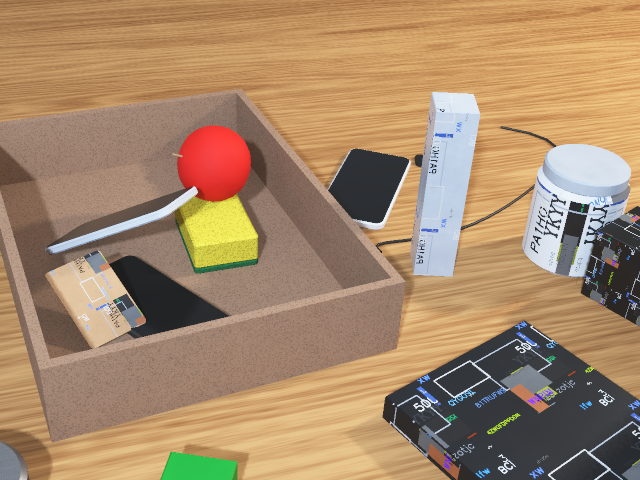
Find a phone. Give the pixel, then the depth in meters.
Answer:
(369, 186), 0.999 meters

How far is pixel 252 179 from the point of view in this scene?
3.309 feet

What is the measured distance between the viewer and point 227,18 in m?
1.430

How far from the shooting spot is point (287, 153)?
915mm

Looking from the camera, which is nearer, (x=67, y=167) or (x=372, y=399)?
(x=372, y=399)

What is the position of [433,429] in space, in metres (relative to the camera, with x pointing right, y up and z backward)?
(0.087, -0.145, -0.675)

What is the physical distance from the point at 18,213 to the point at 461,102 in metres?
0.472

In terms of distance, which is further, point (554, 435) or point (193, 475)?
point (554, 435)

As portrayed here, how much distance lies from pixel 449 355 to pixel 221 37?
29.98 inches

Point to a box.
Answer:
(443, 182)

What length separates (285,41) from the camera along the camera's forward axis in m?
1.363

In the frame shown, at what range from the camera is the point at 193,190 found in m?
0.833

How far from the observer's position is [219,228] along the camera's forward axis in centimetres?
86.1

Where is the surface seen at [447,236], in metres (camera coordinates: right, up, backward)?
(0.123, 0.003, -0.851)

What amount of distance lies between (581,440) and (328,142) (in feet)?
1.770

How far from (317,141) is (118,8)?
537 mm

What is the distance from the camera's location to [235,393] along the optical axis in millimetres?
729

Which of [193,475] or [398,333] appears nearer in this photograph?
[193,475]

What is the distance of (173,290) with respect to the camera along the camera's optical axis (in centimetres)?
81.9
